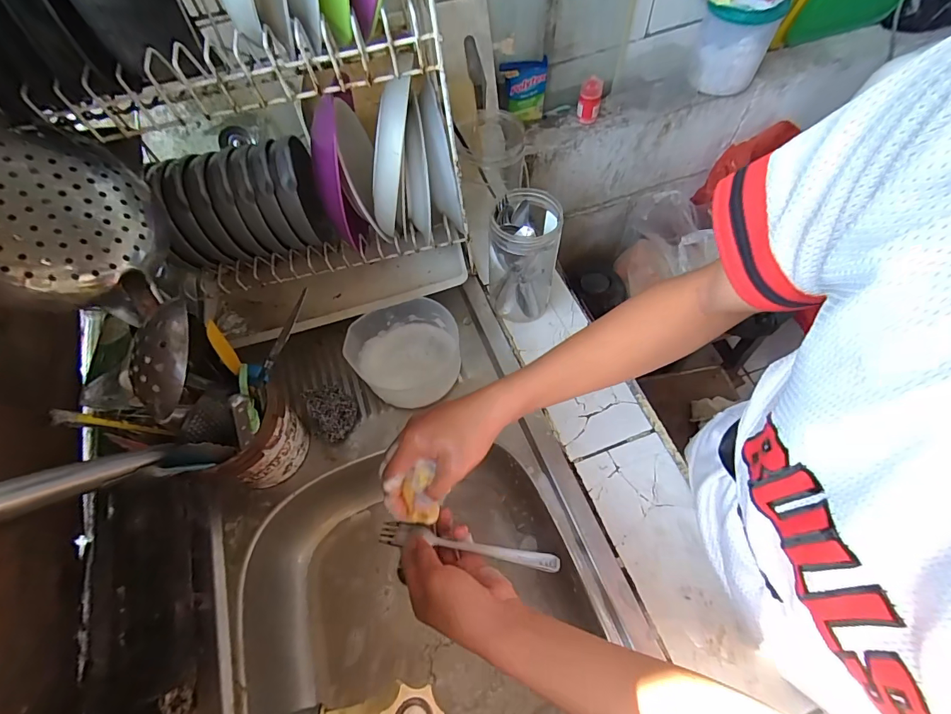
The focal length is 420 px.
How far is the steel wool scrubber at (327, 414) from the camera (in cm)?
56.0
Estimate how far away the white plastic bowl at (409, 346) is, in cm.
58.4
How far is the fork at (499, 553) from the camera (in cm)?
41.4
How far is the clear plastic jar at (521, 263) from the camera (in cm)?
56.9
